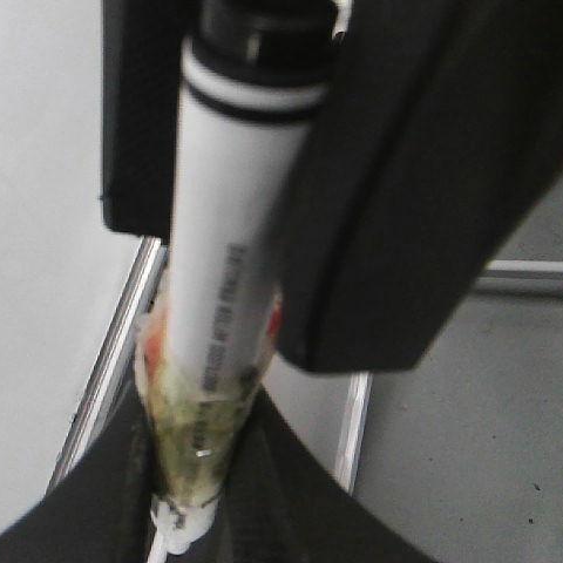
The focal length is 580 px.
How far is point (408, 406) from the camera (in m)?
1.04
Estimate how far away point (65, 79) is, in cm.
26.5
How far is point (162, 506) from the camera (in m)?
0.11
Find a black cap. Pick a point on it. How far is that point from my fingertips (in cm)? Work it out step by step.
Where the fingertips would meet: at (194, 422), depth ≈ 11.6 cm
Black cap: at (280, 35), depth ≈ 5.1 cm
Forward = object depth − fingertip depth = 5.1 − 11.6 = -6.5 cm
Right of the fingertips ≈ 0.8 cm
Down from the fingertips ≈ -5.2 cm
Straight-line distance = √(forward² + right² + down²) = √((-6.5)² + 0.8² + (-5.2)²) = 8.4 cm
